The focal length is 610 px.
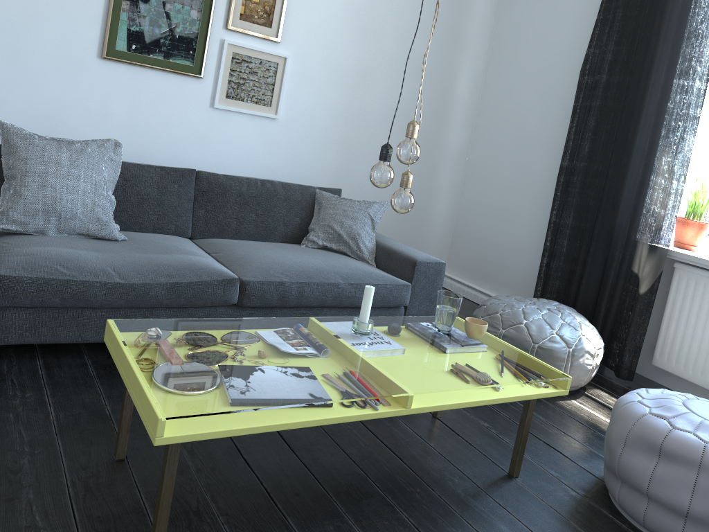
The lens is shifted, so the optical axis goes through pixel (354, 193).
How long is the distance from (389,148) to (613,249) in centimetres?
222

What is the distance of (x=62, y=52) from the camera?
3179mm

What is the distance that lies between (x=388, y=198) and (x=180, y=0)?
1.96m

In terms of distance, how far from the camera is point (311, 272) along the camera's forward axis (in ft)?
9.60

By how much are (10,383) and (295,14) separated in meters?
2.59

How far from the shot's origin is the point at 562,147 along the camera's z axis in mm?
4049

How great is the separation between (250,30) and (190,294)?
1.81 metres

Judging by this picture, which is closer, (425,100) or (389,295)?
(389,295)

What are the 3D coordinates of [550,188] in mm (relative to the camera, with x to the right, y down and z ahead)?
(1315, -35, 4099)

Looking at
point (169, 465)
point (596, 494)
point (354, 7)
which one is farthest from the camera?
point (354, 7)

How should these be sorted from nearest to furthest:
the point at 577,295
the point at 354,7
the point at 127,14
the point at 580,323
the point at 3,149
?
the point at 3,149, the point at 580,323, the point at 127,14, the point at 577,295, the point at 354,7

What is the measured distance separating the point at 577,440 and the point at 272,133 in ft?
7.98

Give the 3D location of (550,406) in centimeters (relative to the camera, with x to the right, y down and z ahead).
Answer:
(91, 99, 283)

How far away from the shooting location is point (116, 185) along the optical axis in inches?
120

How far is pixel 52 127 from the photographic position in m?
3.22

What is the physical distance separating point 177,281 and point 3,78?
4.92 ft

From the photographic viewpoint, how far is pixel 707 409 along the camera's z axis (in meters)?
2.06

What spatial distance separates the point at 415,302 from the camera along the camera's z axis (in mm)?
3234

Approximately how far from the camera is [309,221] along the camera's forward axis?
3.63 m

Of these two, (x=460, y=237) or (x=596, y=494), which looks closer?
(x=596, y=494)

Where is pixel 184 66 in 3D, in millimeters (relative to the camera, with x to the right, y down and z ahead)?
(-978, -731, 3507)

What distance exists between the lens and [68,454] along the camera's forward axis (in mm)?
1789

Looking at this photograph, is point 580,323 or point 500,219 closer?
point 580,323
